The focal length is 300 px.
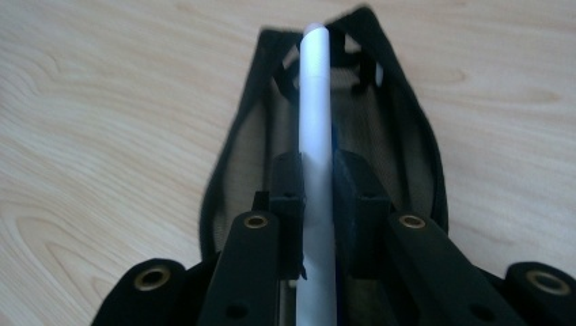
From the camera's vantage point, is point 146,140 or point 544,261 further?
point 146,140

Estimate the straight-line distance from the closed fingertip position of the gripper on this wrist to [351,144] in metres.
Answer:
0.08

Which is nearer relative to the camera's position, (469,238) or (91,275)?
(469,238)

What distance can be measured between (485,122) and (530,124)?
2.3cm

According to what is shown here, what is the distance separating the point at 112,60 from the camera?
0.27 m

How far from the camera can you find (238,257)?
2.40 inches

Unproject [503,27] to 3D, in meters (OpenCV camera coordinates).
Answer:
(0.146, -0.091, 0.199)

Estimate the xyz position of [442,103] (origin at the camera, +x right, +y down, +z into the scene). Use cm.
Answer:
(9.8, -3.7, 18.6)

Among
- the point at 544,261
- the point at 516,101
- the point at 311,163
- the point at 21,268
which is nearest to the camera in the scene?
the point at 311,163

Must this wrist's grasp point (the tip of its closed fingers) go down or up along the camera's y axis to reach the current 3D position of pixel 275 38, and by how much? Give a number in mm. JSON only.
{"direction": "up", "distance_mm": 69}

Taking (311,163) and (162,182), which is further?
(162,182)

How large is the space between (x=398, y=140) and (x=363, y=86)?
4.6cm

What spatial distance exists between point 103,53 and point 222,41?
0.395ft

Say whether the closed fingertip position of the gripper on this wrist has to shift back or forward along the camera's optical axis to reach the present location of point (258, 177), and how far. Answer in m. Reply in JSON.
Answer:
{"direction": "forward", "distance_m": 0.074}

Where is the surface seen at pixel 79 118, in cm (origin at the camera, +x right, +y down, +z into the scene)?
(-17.5, -3.7, 24.7)

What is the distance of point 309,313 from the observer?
0.09 m

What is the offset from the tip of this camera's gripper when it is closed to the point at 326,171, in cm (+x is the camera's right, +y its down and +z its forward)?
(0.5, -0.3, -0.9)

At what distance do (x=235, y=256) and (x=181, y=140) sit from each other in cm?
17.2

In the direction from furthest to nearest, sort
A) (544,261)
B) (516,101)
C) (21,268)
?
(21,268) > (516,101) > (544,261)

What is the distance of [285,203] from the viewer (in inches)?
3.02

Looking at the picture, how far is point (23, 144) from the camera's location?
0.25 meters

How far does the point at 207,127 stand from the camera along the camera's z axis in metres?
0.22

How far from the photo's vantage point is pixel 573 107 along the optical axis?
0.553ft

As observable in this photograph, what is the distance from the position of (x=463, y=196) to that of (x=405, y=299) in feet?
0.41

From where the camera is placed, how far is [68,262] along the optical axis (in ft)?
0.64

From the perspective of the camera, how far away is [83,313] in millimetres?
180

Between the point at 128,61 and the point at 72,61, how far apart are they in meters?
0.07
